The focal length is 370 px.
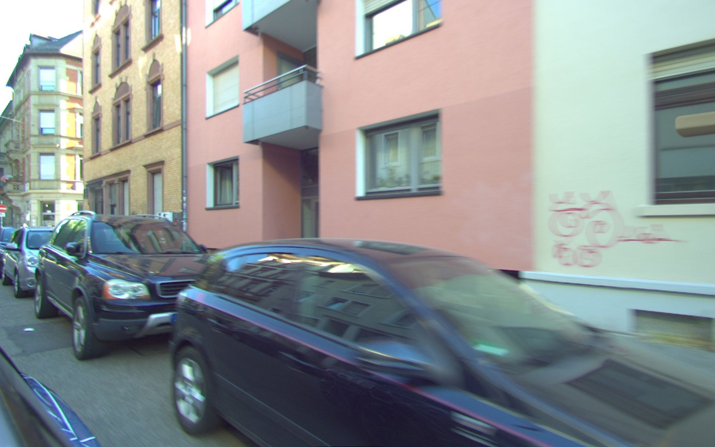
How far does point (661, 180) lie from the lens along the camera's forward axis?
4.45 meters

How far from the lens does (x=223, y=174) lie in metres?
12.7

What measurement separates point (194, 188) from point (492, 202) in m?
9.58

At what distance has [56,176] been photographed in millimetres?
30129

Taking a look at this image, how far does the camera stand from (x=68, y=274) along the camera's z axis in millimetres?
4808

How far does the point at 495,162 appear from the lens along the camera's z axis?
18.2ft

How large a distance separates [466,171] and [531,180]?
3.17 feet

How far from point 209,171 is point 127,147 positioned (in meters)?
7.10

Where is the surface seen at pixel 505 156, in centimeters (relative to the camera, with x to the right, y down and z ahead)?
(224, -93, 543)

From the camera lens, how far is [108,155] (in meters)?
17.5

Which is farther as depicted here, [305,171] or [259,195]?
[305,171]

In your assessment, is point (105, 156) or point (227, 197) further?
point (105, 156)

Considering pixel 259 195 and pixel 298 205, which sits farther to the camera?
pixel 298 205

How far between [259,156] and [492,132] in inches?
236

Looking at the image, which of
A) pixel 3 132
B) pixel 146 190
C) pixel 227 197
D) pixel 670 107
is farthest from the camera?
pixel 3 132

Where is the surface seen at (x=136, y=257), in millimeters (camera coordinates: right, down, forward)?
(-2786, 446, 4802)

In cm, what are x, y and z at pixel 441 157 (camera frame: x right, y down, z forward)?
(165, -116, 682)

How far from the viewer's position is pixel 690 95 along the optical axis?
424cm

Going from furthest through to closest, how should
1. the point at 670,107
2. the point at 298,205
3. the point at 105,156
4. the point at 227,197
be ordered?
1. the point at 105,156
2. the point at 227,197
3. the point at 298,205
4. the point at 670,107

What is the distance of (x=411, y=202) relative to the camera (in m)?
6.49

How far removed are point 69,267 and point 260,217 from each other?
4.89 m

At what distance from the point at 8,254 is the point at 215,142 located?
580 cm

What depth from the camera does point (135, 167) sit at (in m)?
15.3
